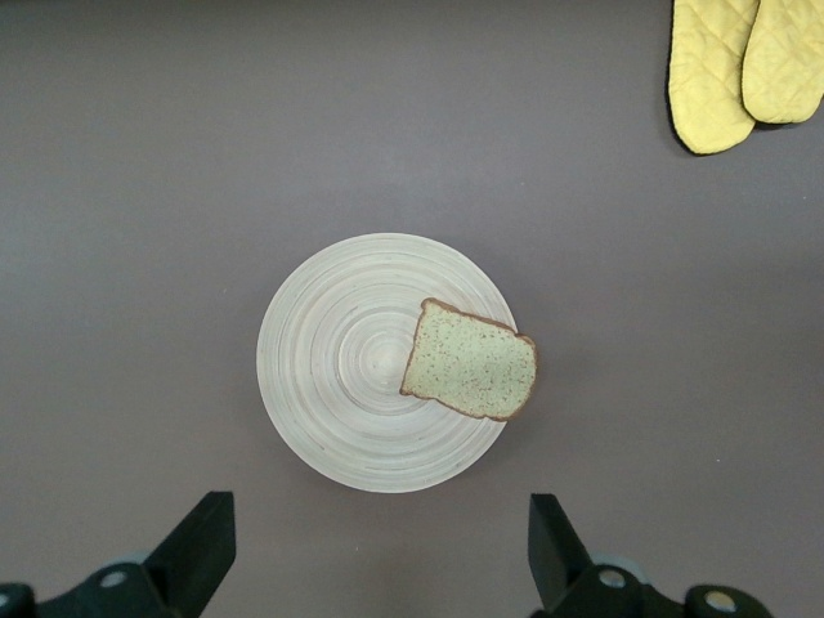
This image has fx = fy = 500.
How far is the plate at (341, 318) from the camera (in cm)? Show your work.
Actual size ≈ 29.9 cm
Edge pixels: (370, 491), (396, 235)
Apparent size = √((396 − 370)² + (491 − 235)²) = 257 px
Distance from the camera = focal length × actual size ÷ apparent size = 500 × 29.9 ÷ 257 = 58.2 cm
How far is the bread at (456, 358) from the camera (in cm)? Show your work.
Actual size ≈ 13.8 cm
Edge pixels: (414, 345), (533, 383)
Apparent size = √((533 − 414)² + (383 − 345)²) = 125 px
Distance from the camera = focal length × actual size ÷ apparent size = 500 × 13.8 ÷ 125 = 55.2 cm
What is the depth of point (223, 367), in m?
0.607
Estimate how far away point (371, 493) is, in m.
0.620
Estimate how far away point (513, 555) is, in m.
0.622
